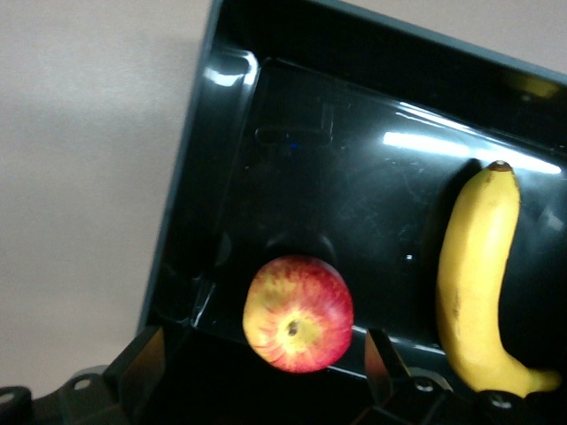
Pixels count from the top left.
Can you see whether the banana at (478, 275) or the point at (32, 285) is farther from the camera?

the point at (32, 285)

In terms of distance to the camera, which is greater: the point at (331, 254) or the point at (175, 311)?

the point at (331, 254)

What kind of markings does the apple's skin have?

Red streaks over yellow.

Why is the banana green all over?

It isn't; it's yellow.

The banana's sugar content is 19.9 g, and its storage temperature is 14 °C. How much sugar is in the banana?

The banana contains 19.9 g of sugar.

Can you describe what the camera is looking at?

A glossy black tray sits on a plain pale surface, with a red and yellow apple and a yellow banana inside it. Dark gripper parts show along the bottom edge of the photo, and bright light reflects off the tray.

Give me the depth of the box floor at (336, 196). Give it in centimeters. A rough figure will do.

26 centimeters

Are the camera and the point at (94, 81) more than 20 centimeters apart? Return a boolean.

true

